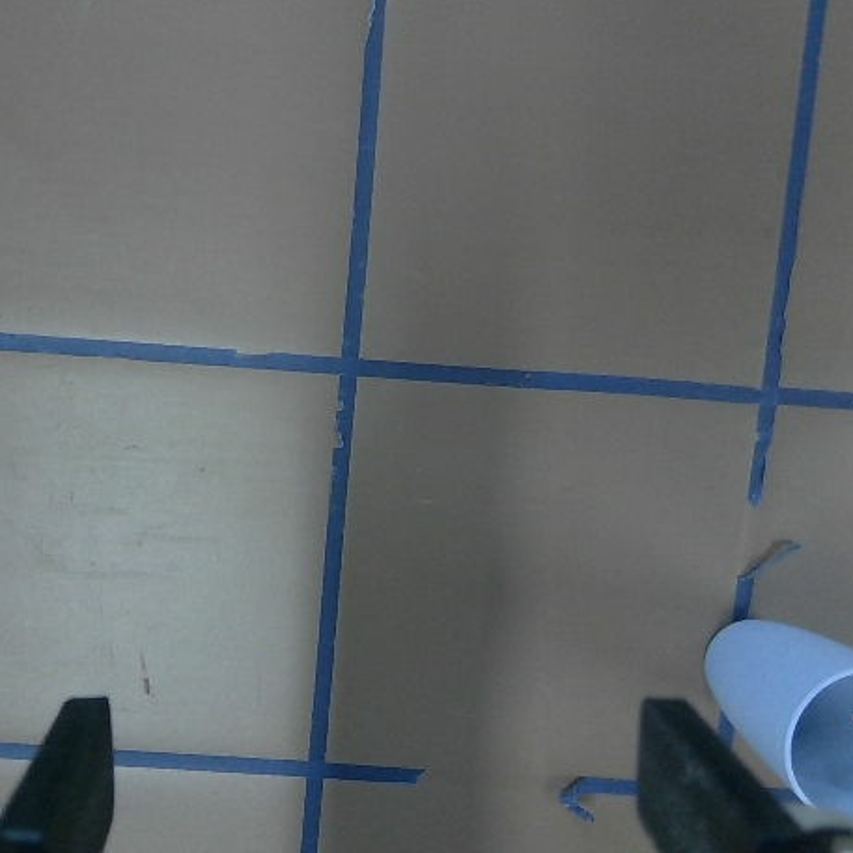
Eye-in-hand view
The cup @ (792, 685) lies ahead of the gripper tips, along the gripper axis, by 25 centimeters.
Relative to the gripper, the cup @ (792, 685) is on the right.
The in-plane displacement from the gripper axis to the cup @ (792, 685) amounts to 23 centimeters to the right and 11 centimeters down.
